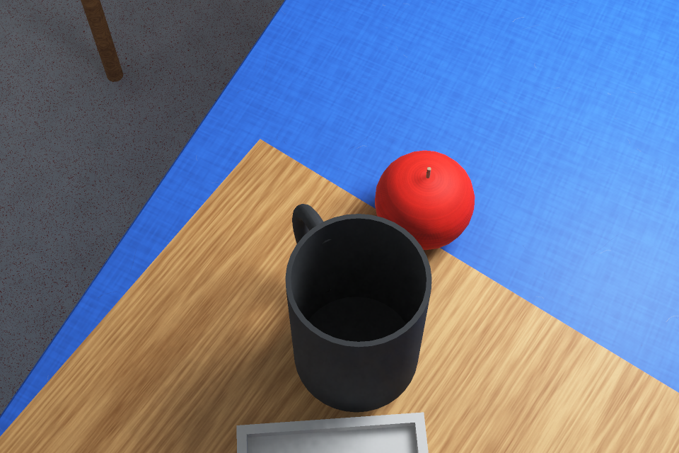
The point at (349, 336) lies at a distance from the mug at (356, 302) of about 0.025m.
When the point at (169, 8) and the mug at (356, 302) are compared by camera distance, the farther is the point at (169, 8).
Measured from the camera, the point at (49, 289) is 1.559m away.
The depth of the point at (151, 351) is 0.670m.
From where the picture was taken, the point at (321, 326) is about 0.673m away.
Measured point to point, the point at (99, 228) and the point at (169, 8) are 0.449m apart.
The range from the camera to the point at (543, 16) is 0.800m.
